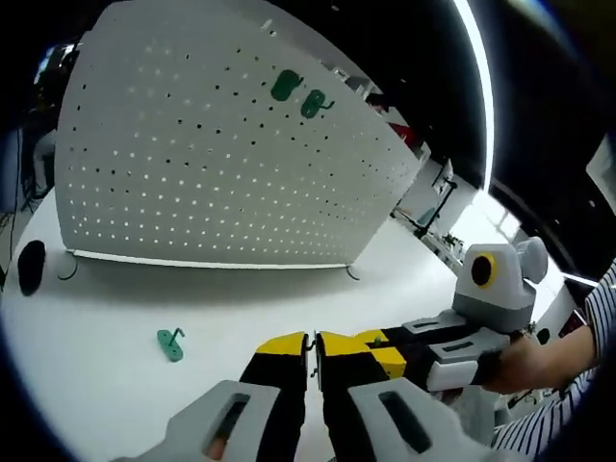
With the loose green hook at pixel (171, 344) set to zero depth, the point at (283, 308) sits at 17.0 cm.
Between the point at (232, 108) and the white pegboard mounting plate at pixel (221, 164), the one that lies farther from the camera is the white pegboard mounting plate at pixel (221, 164).
Between the point at (449, 262) and the point at (277, 136), the object deeper in the scene is the point at (449, 262).
A string stretched from the loose green hook at pixel (171, 344) to the point at (449, 262) would measure 368.0 cm.
Going straight from the point at (283, 308) to the point at (449, 261) covers 344.2 cm.
A string stretched from the white pegboard mounting plate at pixel (221, 164) to the point at (232, 108) would measure 7.6 cm.
The camera is separated from the point at (457, 264) by 255.8 cm.
